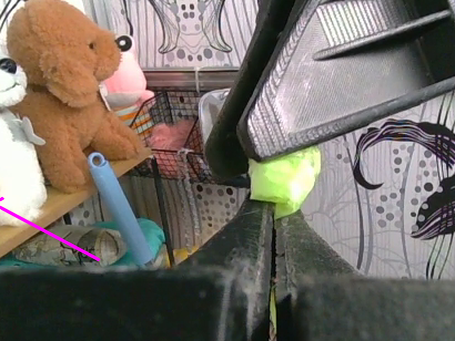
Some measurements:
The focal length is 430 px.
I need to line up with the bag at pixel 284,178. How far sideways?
right: 0.4 centimetres

